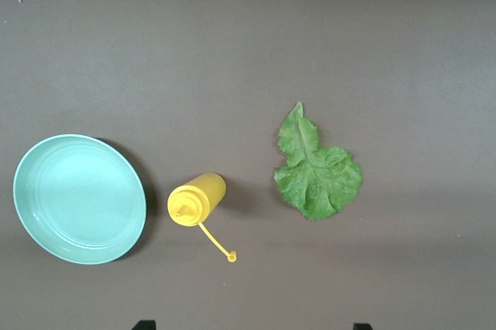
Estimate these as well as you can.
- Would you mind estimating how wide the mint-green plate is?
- Approximately 19.9 cm.
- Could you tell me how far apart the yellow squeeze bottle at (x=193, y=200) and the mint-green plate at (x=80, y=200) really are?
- Approximately 26.1 cm.
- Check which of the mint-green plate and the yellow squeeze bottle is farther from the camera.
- The mint-green plate.
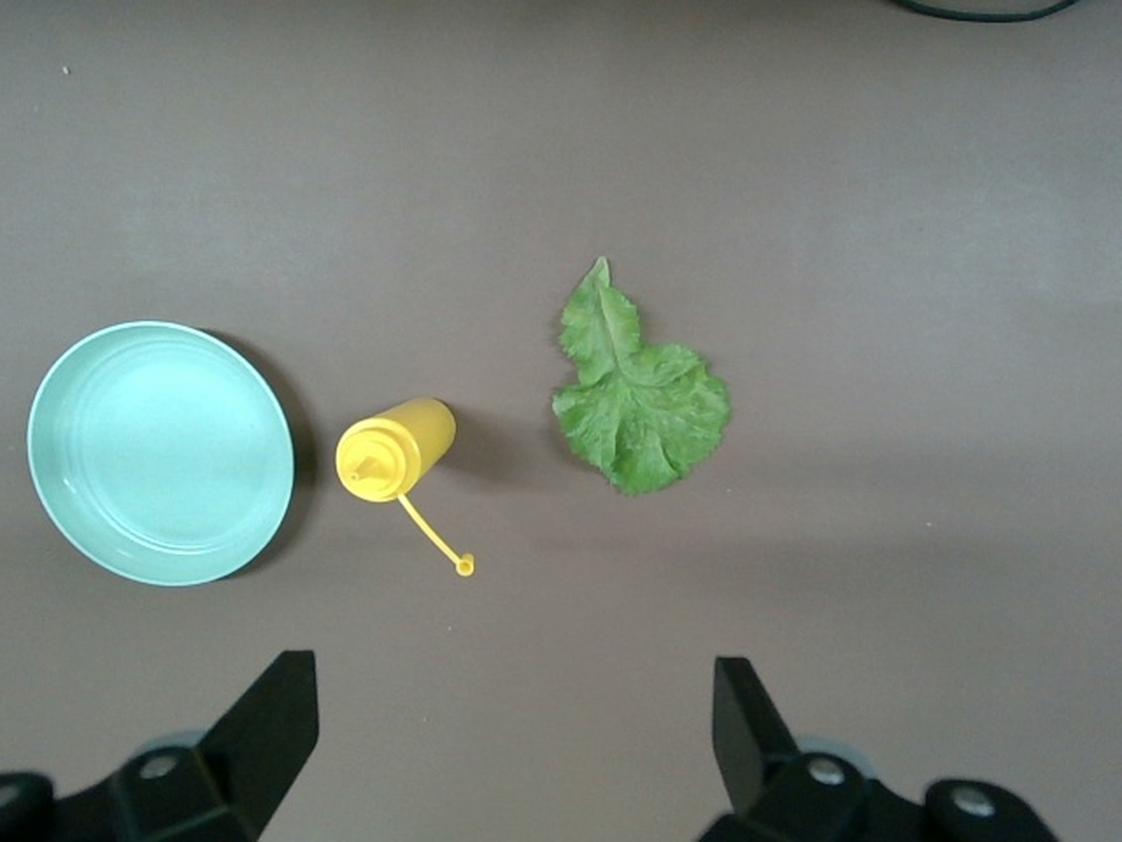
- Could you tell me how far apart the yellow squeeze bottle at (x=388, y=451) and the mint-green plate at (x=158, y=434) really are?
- Approximately 26.0 cm.
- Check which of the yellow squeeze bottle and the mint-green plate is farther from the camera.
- The mint-green plate.
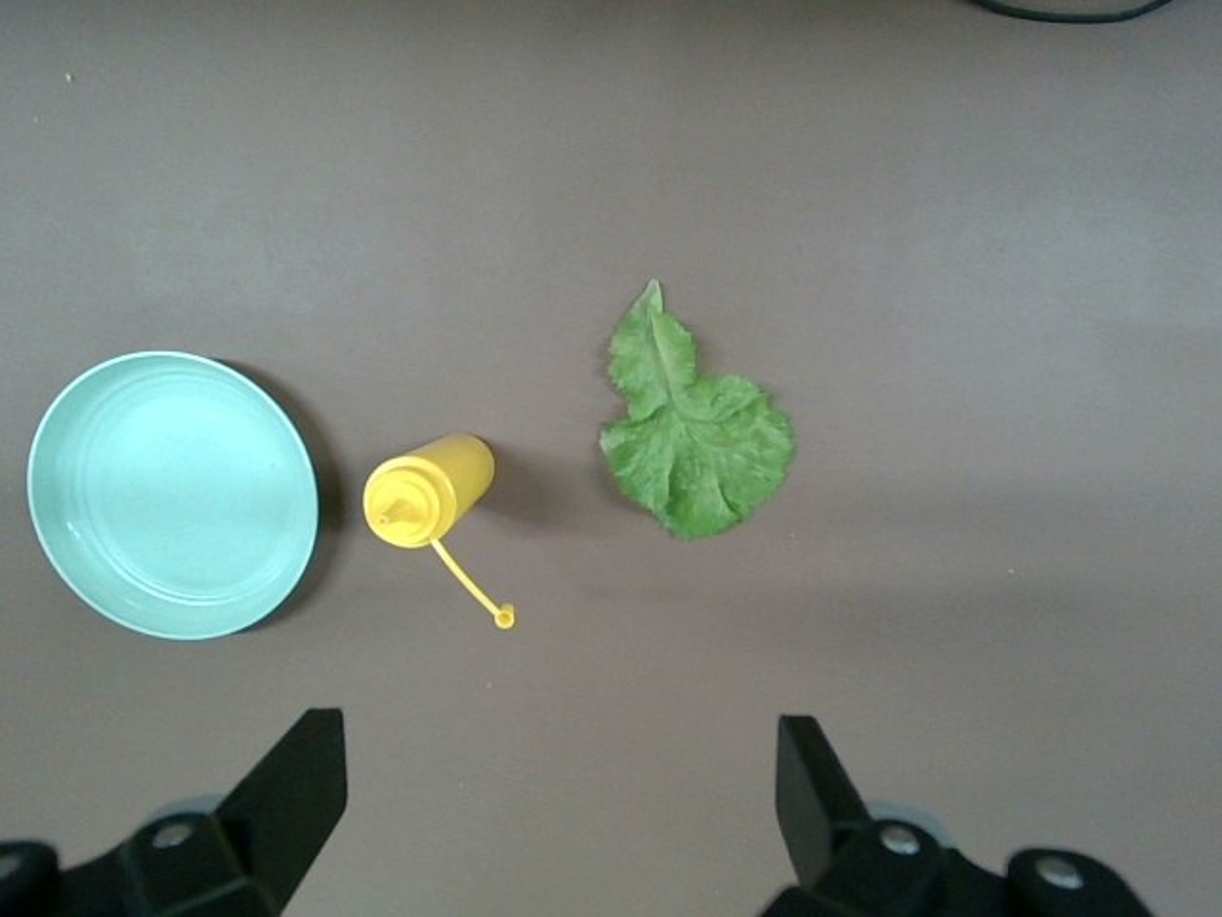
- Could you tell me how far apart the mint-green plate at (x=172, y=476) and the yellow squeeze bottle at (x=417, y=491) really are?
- Approximately 25.8 cm.
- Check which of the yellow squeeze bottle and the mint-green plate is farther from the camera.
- The mint-green plate.
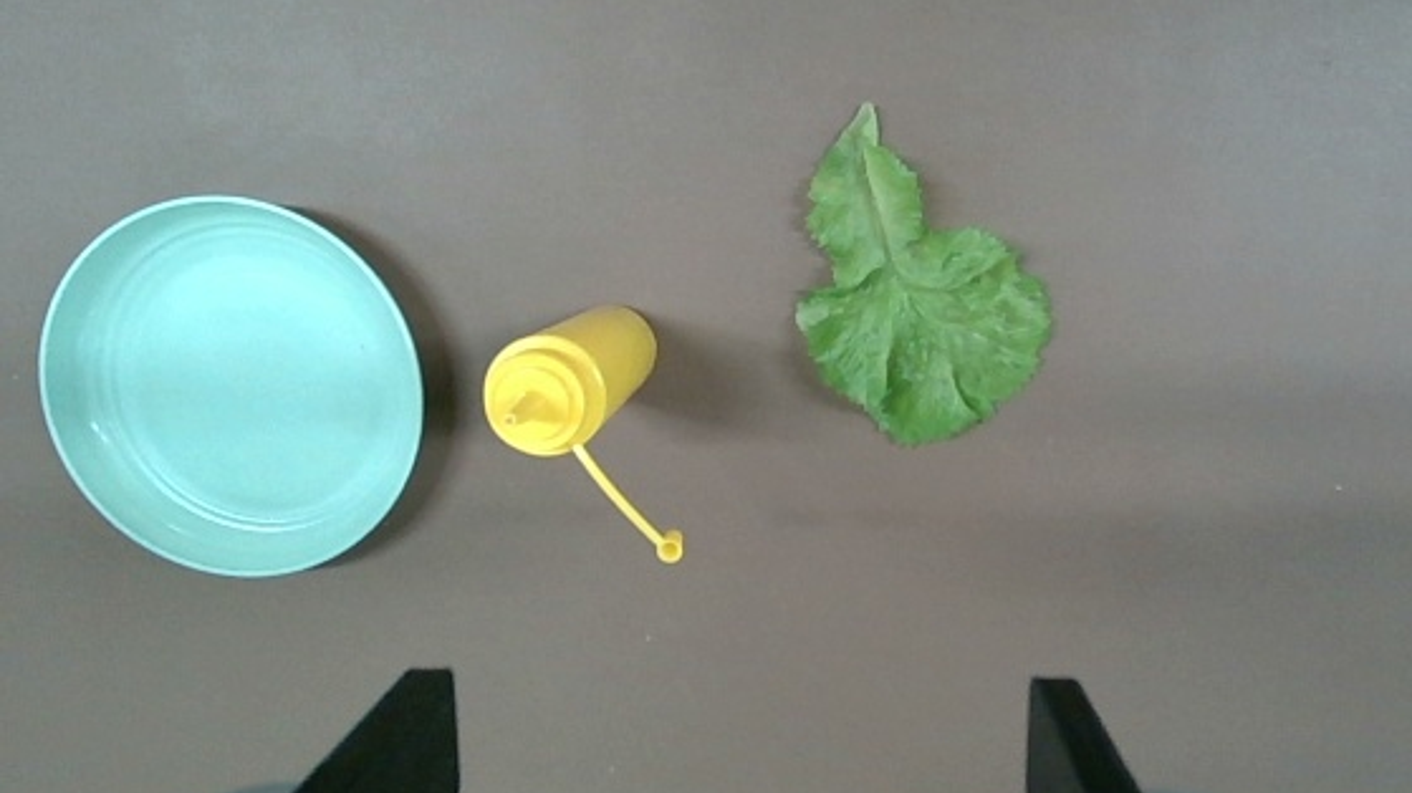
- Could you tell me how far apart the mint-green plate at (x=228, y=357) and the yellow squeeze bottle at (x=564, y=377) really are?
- Approximately 26.1 cm.
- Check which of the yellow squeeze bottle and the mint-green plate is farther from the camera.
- The mint-green plate.
